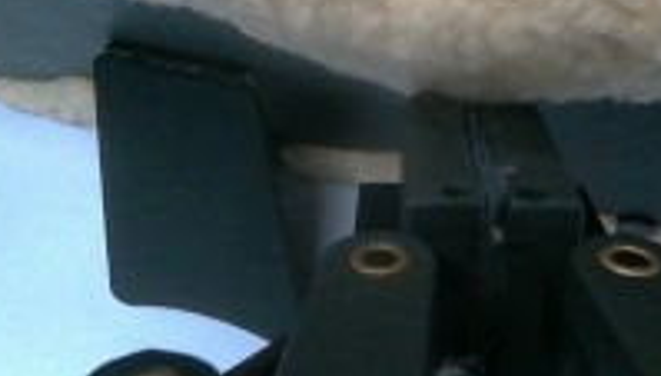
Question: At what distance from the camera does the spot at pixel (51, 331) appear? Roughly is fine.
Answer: 0.19 meters.

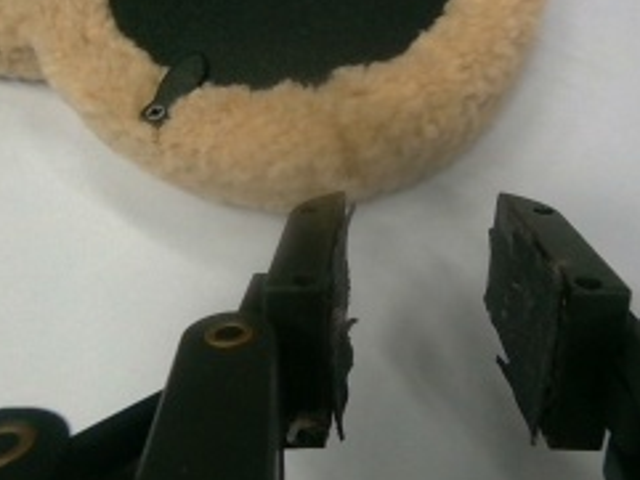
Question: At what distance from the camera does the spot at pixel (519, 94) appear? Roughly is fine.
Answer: 0.15 meters.

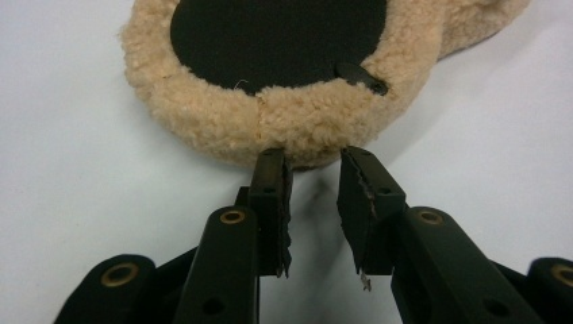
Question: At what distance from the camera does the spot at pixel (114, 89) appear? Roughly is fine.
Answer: 0.15 meters.

